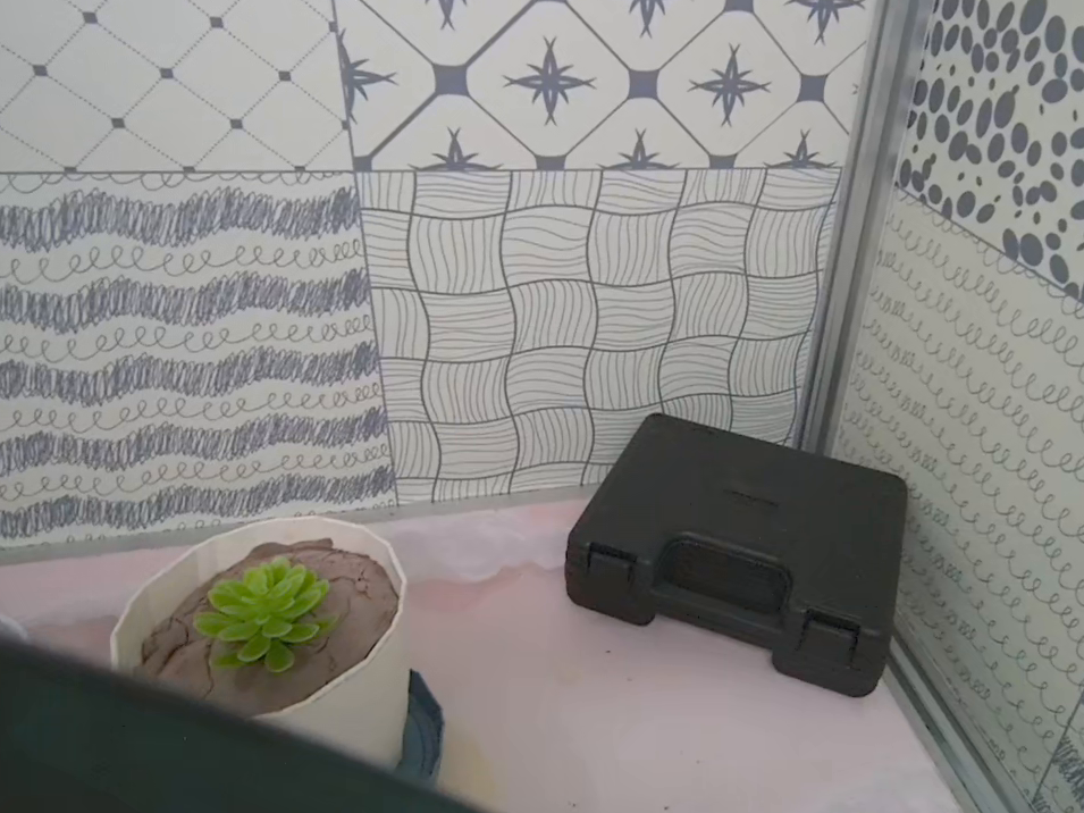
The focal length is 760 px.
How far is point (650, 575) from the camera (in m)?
0.54
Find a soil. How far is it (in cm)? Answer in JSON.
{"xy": [349, 598], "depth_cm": 42.1}
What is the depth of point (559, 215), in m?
0.59
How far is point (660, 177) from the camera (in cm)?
59.9
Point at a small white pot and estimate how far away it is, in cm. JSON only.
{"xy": [355, 712], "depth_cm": 37.1}
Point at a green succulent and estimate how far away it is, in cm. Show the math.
Location: (265, 618)
Endpoints: (247, 572), (289, 668)
Apparent span = sqrt((289 - 247)^2 + (668 - 572)^2) = 105 px
Physical span ≈ 5.1 cm
Distance = focal length * physical span / apparent span = 760 * 5.1 / 105 = 36.9 cm
